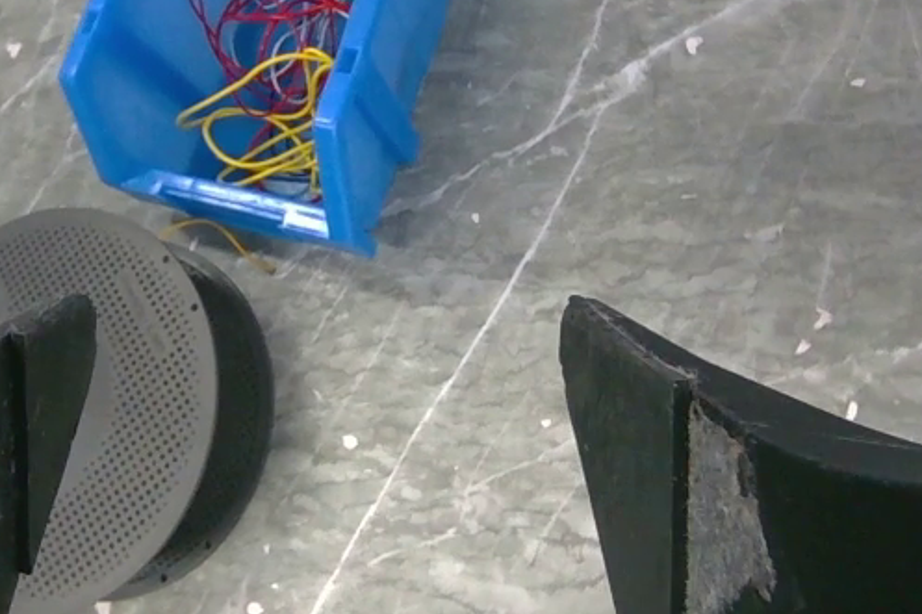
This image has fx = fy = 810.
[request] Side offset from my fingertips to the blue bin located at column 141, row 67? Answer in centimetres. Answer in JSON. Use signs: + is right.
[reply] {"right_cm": -10.8}
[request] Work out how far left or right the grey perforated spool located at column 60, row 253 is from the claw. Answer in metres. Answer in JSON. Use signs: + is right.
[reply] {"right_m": -0.148}
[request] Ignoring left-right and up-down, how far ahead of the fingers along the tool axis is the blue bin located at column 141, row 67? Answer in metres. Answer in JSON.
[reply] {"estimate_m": 0.252}
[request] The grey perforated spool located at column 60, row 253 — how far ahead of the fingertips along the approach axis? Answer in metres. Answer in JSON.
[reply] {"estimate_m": 0.172}
